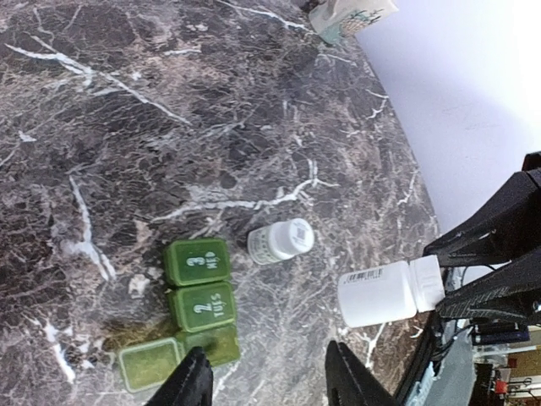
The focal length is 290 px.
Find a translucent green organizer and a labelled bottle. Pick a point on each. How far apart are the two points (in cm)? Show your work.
Translucent green organizer: at (194, 261), depth ≈ 17.6 cm
Labelled bottle: at (275, 243), depth ≈ 21.1 cm
Difference across the image ≈ 5.2 cm
Depth difference = 21.1 − 17.6 = 3.5 cm
Straight-line distance = √(difference across the image² + depth difference²) = √(5.2² + 3.5²) = 6.3 cm
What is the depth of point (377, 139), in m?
0.464
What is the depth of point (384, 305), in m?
0.135
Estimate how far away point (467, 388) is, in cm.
60.4
